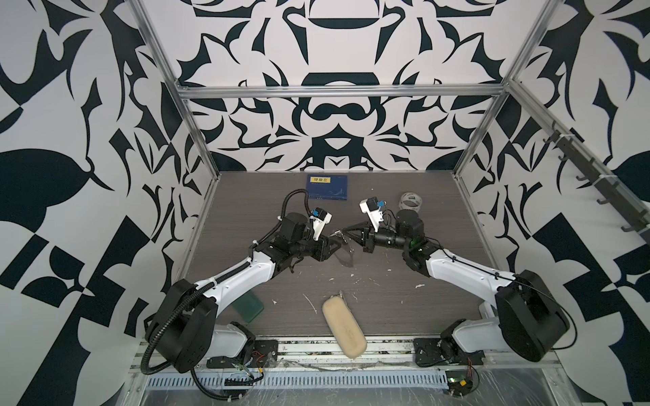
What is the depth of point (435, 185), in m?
1.216
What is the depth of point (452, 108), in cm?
102.7
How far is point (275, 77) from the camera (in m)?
0.922
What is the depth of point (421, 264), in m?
0.635
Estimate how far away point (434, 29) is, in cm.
80.8
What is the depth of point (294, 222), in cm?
64.7
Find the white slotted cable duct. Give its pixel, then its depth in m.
(320, 379), 0.717 m
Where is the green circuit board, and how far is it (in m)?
(457, 381), 0.722 m
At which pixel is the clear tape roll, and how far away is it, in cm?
(407, 201), 112.2 cm
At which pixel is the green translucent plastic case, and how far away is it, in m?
(250, 306), 0.831 m
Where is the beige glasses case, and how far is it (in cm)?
(347, 327), 76.2 cm
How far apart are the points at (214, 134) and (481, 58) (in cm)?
105.3
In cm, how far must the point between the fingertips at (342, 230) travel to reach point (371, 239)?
10.8
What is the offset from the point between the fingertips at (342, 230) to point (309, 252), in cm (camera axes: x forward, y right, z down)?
-4.3, -9.7, 5.8
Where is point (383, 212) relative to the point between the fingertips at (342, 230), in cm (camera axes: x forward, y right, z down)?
-5.4, 11.0, -5.8
